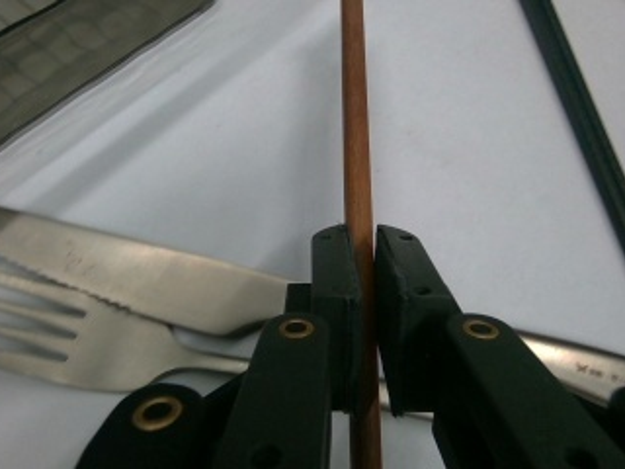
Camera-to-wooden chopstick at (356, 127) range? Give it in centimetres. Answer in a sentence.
The z-distance from the camera to the wooden chopstick at (356, 127) is 11.6 centimeters.
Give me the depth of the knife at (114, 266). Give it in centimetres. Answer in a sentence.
The z-distance from the camera to the knife at (114, 266) is 12.3 centimeters.
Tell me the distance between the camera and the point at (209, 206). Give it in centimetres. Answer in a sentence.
Measured from the camera, the point at (209, 206) is 13.9 centimeters away.
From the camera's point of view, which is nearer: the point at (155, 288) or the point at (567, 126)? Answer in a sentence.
Weighing the point at (155, 288) against the point at (567, 126) for camera distance, the nearer is the point at (155, 288).
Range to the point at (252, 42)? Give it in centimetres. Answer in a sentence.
The point at (252, 42) sits 17.0 centimeters from the camera.
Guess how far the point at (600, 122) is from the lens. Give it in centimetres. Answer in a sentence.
In this image, the depth of the point at (600, 122) is roughly 16.7 centimeters.
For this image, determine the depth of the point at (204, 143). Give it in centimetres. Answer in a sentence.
Relative to the camera, the point at (204, 143) sits at a depth of 14.9 centimeters.
